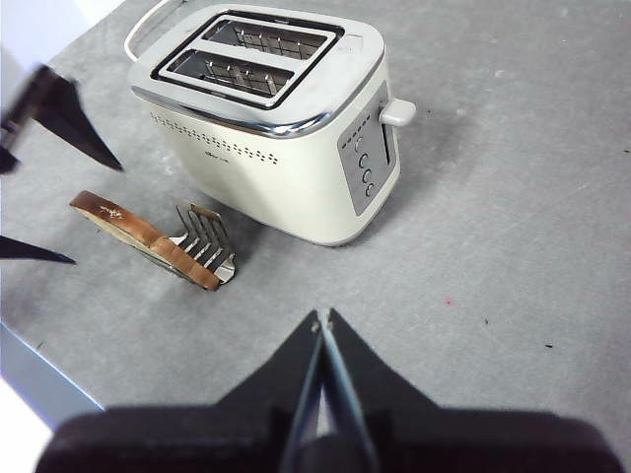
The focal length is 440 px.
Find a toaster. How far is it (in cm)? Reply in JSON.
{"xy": [277, 110], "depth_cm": 35.5}
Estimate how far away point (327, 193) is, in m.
0.403
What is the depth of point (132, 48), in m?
0.850
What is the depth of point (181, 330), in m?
0.471
